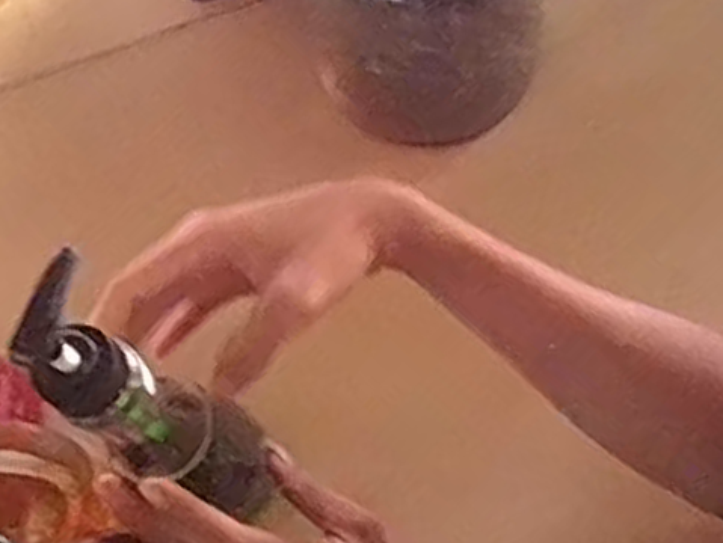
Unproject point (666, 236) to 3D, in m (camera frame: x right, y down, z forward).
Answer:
(0.206, -0.024, 0.670)

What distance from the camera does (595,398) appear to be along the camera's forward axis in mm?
494

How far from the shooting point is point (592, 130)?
2.242ft

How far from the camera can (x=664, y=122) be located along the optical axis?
26.76 inches

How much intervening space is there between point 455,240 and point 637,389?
115 millimetres

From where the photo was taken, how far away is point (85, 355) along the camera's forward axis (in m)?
0.352

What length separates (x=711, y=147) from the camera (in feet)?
2.208

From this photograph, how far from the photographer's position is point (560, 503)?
21.56 inches

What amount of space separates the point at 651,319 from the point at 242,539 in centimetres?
21.3

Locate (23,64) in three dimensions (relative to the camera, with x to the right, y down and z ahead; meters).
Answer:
(-0.231, -0.143, 0.693)

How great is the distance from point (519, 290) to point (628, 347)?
0.192 feet

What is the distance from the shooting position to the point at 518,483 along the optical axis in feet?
1.820

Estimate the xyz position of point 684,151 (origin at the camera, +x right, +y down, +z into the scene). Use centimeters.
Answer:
(22.2, -8.2, 67.7)

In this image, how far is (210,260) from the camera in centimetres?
46.6

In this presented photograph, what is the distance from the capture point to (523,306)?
0.485 meters
